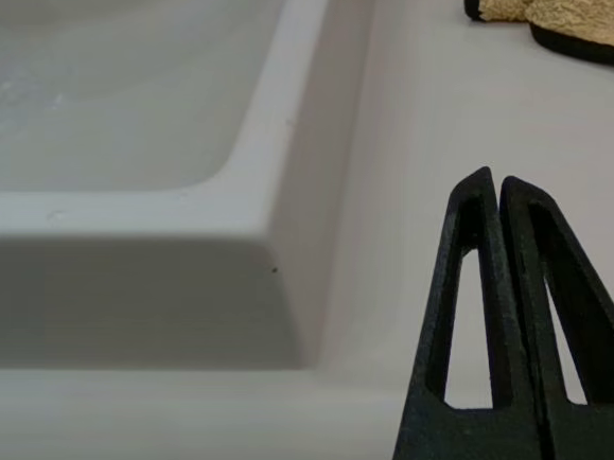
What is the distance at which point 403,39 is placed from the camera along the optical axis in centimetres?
32.2

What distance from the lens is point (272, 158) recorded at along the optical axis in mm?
188

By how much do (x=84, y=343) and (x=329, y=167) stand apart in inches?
3.55

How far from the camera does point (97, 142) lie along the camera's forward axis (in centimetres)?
36.9

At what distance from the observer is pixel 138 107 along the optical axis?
382 millimetres

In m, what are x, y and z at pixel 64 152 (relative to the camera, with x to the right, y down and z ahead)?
(-0.117, -0.039, 0.371)

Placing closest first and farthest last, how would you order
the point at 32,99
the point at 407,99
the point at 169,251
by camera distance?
the point at 169,251 → the point at 407,99 → the point at 32,99

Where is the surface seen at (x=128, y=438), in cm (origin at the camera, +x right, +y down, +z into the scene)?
(-4.6, 5.6, 19.6)

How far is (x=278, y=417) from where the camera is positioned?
0.191m

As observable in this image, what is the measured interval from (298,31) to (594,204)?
0.393 feet

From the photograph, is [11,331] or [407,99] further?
[407,99]

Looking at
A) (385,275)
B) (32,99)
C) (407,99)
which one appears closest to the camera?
(385,275)

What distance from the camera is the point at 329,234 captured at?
0.229 m

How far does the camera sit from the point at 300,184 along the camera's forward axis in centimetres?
19.9

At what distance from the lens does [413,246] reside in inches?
9.15

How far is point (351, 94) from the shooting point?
27.8 cm

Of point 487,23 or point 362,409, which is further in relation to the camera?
point 487,23

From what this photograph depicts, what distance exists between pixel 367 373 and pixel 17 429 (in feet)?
0.311

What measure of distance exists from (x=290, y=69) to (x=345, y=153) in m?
0.049

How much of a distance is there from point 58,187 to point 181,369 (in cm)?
17.1

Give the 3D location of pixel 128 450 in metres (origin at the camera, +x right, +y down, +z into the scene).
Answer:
(-0.046, 0.059, 0.195)

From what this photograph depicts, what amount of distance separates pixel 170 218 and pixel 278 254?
0.027m

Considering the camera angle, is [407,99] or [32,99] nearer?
[407,99]
